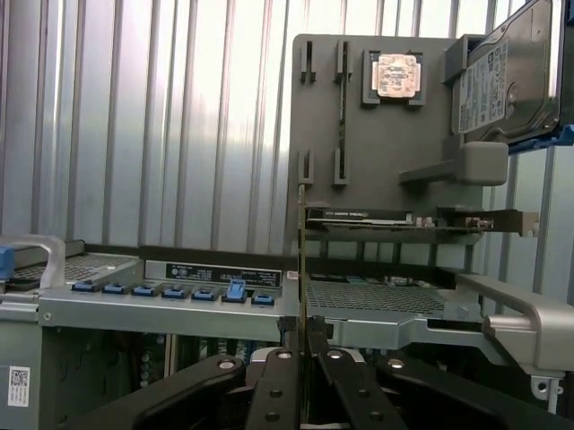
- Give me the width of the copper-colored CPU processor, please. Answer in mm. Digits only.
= 43
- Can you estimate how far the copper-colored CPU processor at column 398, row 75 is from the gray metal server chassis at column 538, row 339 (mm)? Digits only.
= 264
